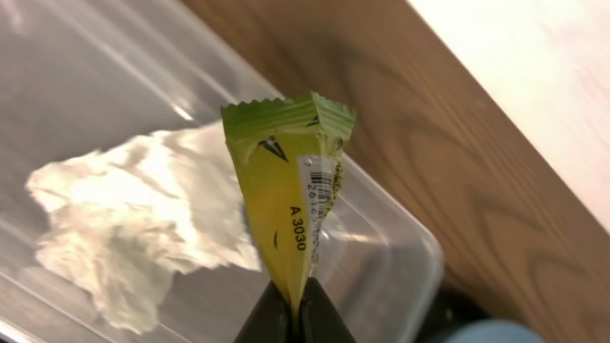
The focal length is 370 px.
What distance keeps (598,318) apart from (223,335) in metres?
0.417

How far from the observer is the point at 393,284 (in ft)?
1.005

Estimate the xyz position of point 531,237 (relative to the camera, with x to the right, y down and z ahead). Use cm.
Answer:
(23.1, 6.8, 38.5)

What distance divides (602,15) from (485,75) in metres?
0.106

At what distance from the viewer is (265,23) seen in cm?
28.2

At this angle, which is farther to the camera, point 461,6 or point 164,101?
point 461,6

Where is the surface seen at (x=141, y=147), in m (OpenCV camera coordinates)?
(-0.097, -0.015, 0.214)

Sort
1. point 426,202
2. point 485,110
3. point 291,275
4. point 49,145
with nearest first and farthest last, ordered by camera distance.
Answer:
1. point 291,275
2. point 49,145
3. point 426,202
4. point 485,110

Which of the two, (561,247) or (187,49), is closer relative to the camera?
(187,49)

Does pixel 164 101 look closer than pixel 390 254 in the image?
Yes

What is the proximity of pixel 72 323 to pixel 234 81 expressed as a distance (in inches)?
7.28

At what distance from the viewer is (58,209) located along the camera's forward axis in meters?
0.196

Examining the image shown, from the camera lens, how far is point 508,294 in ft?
1.190

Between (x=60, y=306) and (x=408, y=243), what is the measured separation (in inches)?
10.01

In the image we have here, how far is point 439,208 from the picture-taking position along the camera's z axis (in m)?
0.337

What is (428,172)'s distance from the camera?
336 millimetres

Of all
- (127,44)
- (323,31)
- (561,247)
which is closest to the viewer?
(127,44)

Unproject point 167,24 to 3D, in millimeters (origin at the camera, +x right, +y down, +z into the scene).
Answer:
(-96, -102, 250)

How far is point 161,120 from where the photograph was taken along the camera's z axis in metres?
0.242

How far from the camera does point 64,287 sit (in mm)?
209

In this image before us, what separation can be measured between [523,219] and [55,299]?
406mm

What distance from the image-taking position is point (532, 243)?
0.385 m

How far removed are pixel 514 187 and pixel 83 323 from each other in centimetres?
38.9
